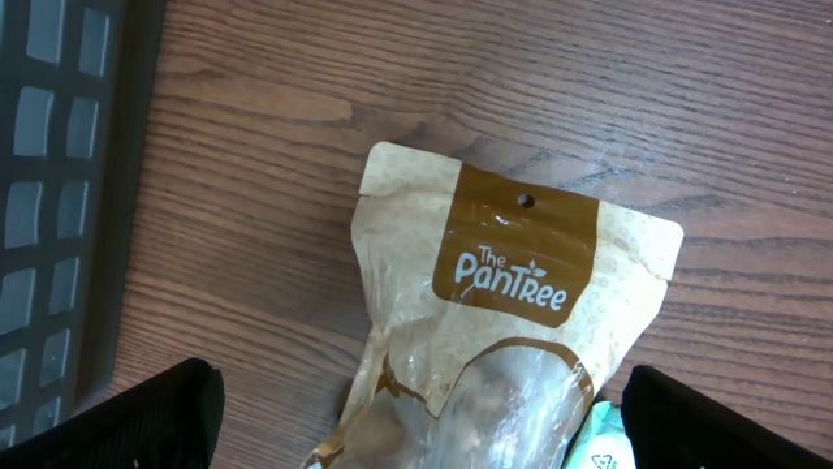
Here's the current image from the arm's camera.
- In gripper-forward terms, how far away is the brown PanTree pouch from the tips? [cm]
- ~8.6 cm
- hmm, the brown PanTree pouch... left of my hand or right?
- right
